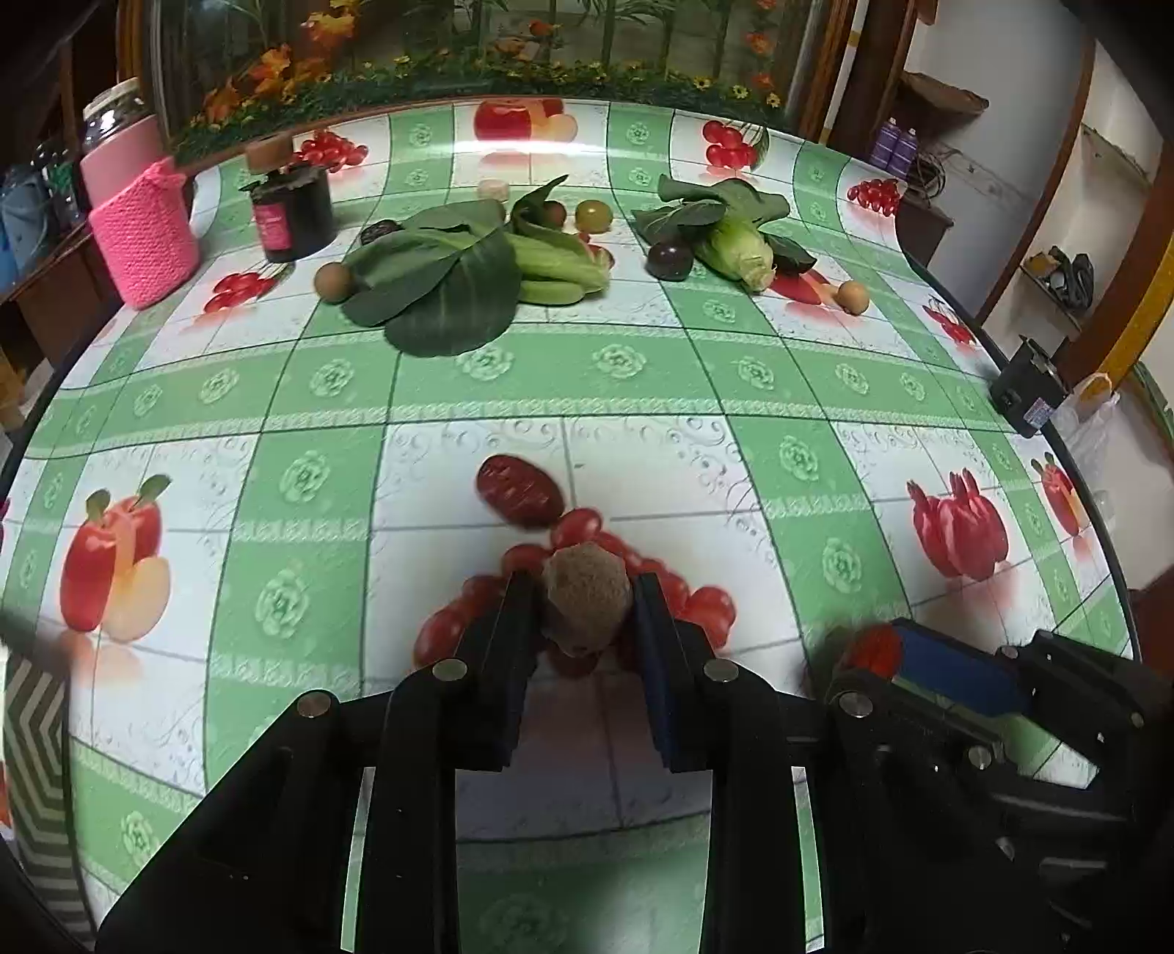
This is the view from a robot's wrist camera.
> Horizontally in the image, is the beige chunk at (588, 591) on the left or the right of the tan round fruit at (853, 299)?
Left
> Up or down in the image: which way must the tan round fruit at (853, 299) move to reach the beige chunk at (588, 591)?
Down
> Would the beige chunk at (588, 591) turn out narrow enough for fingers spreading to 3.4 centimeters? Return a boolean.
True
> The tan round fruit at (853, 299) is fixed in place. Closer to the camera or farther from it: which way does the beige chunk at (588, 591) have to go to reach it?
Farther
